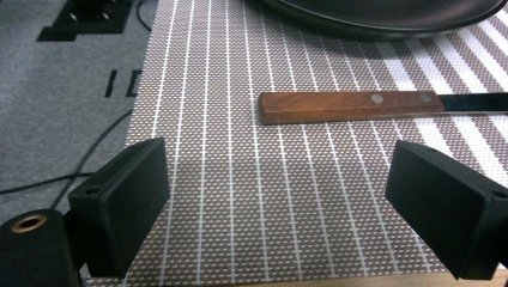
Input: Guess how far the knife handle is from the lens.
A: 5 inches B: 4 inches C: 8 inches D: 12 inches
Output: A
Input: Give me the depth of the placemat.
A: 37 inches B: 9 inches C: 5 inches D: 19 inches
Output: C
